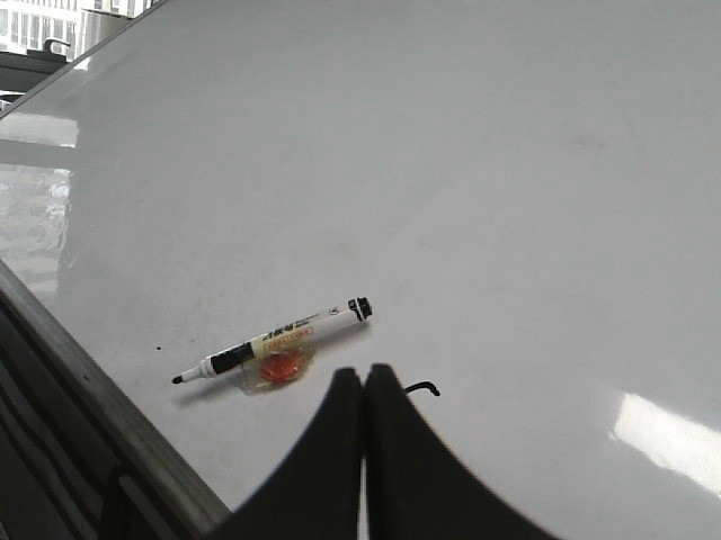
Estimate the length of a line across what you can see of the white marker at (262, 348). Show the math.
Physical span: about 14.5 cm
Endpoints: (173, 383), (369, 306)
Span in pixels = sqrt((369 - 173)^2 + (383 - 306)^2) = 211 px
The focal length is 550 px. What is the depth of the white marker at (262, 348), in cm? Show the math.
Distance = focal length * physical span / span in pixels = 550 * 14.5 / 211 = 37.8 cm
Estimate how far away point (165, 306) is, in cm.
44.5
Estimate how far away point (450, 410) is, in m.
0.316
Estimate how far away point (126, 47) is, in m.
0.817
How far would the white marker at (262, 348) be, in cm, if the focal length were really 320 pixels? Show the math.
Distance = focal length * physical span / span in pixels = 320 * 14.5 / 211 = 22.0 cm
